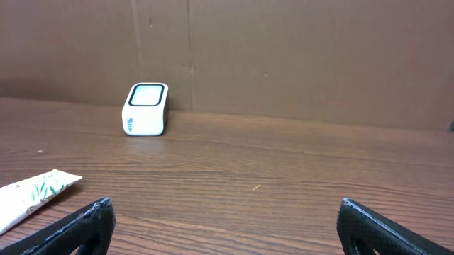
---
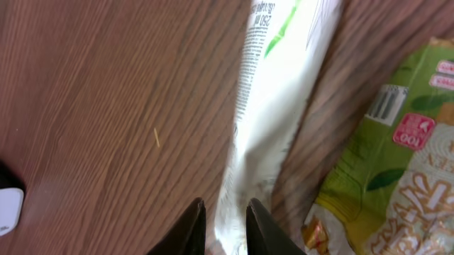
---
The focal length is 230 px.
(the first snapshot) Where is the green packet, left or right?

left

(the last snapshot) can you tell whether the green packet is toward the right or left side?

right

